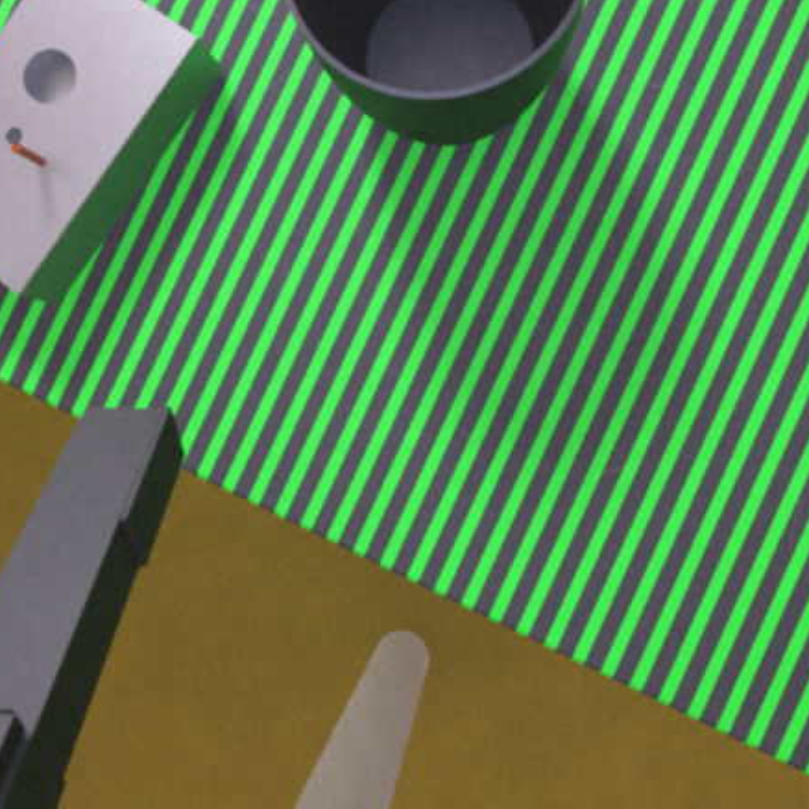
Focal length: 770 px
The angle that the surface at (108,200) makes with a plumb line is 0 deg.
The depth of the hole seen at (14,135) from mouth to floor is 0.5 cm.
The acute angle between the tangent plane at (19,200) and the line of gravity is 90 deg.
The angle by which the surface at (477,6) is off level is 0 deg.
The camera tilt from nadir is 7 deg.
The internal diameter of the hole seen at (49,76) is 2.5 cm.
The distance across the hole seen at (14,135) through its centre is 0.8 cm.
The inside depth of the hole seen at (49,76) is 1.1 cm.
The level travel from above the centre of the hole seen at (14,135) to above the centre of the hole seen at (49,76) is 3.2 cm.
